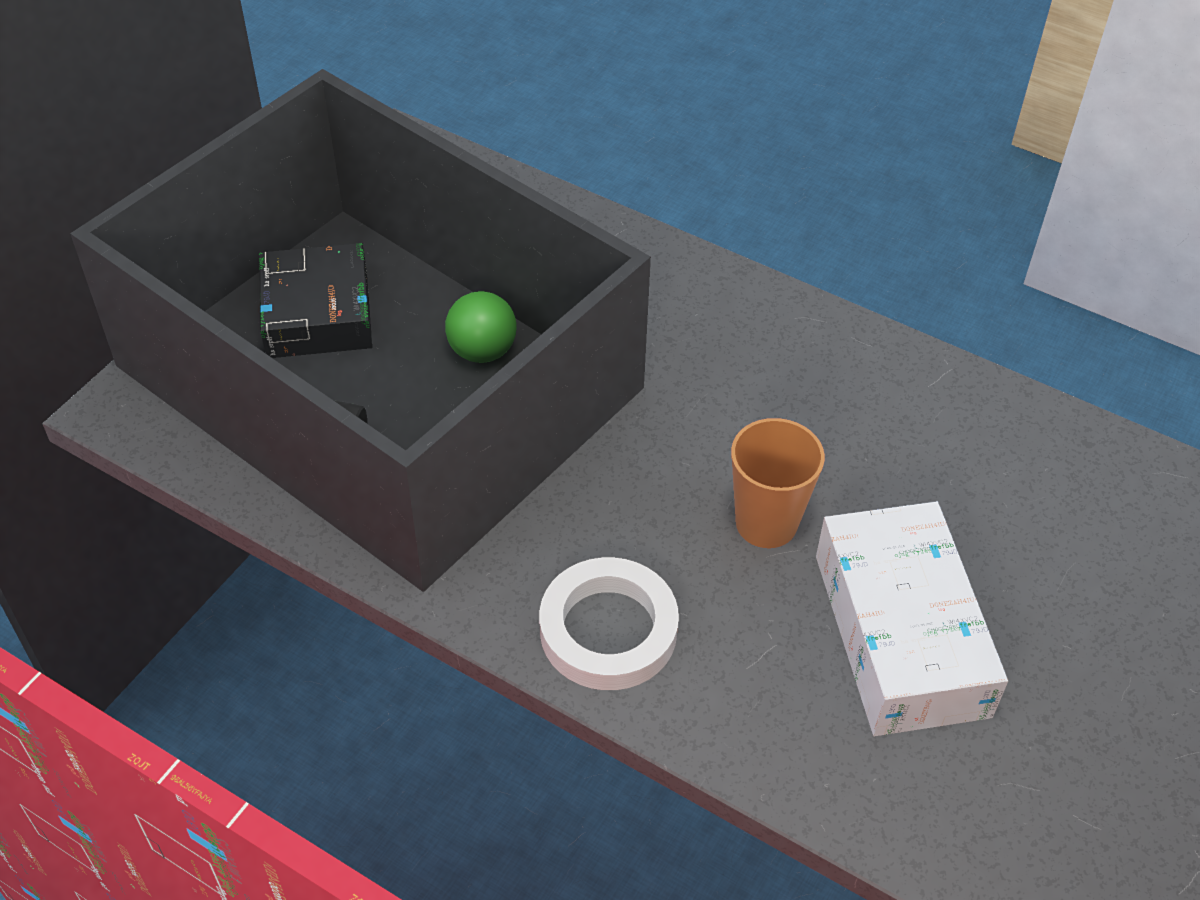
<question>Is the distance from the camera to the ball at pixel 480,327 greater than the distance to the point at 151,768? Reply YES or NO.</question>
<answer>YES</answer>
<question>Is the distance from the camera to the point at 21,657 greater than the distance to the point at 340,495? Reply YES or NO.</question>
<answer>YES</answer>
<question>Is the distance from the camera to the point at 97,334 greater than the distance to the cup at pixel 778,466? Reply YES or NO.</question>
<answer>YES</answer>
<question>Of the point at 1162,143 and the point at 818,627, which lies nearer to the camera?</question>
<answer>the point at 818,627</answer>
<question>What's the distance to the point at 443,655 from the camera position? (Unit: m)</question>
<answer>1.27 m</answer>
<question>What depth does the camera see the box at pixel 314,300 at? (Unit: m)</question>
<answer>1.45 m</answer>
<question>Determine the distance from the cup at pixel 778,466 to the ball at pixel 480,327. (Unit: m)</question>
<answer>0.30 m</answer>
